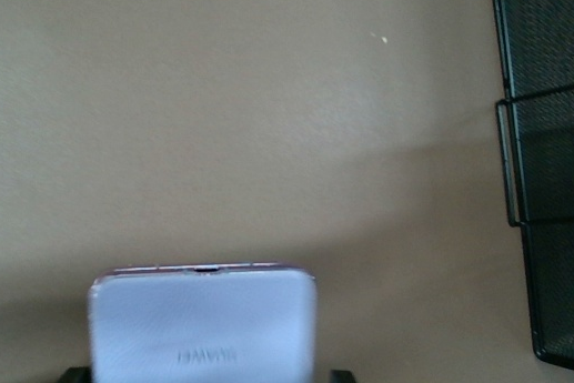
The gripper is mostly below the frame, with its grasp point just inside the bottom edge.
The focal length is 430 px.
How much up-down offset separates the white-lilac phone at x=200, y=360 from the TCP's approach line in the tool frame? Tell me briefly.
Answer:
You need 19 millimeters up.
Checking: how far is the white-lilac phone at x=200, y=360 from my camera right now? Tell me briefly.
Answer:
That's 139 millimeters.
